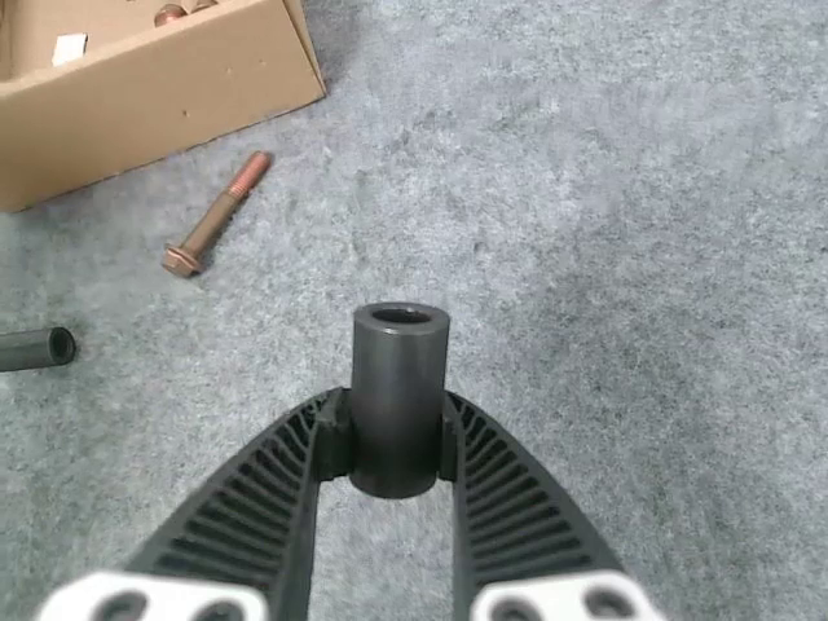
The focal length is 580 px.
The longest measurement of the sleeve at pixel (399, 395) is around 4.2 centimeters.
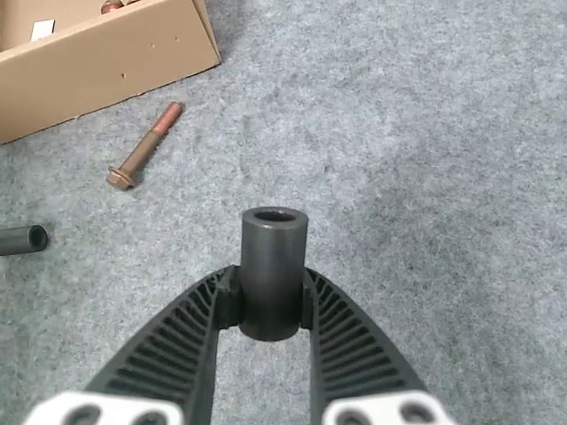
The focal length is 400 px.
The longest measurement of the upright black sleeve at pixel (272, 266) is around 4.2 centimeters.
